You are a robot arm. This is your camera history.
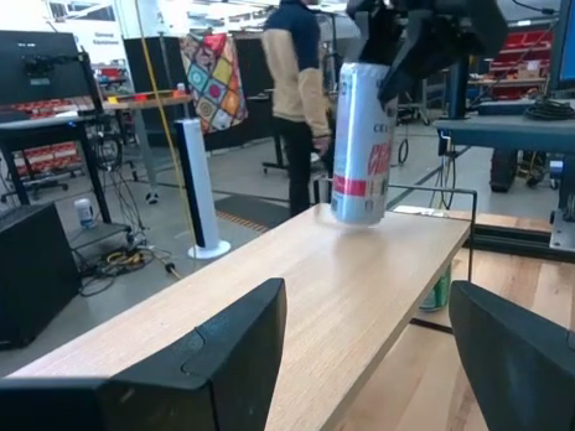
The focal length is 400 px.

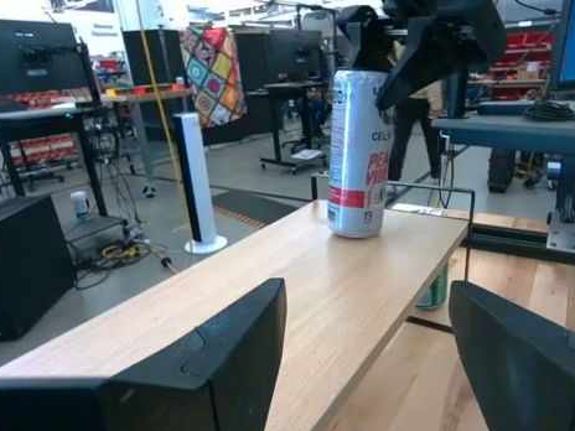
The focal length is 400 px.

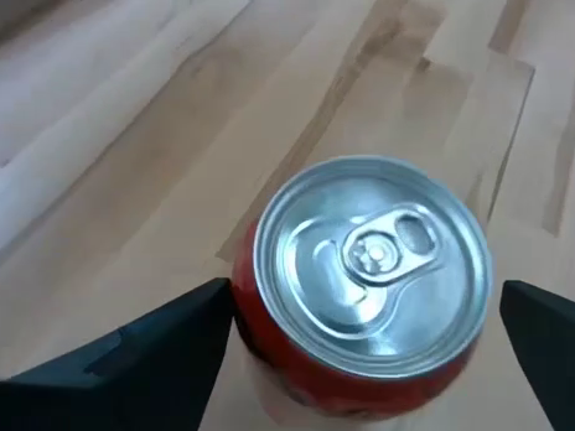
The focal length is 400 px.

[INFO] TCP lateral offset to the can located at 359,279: Left: 0.3 centimetres.
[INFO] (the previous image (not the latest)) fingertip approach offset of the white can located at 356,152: 26.4 centimetres.
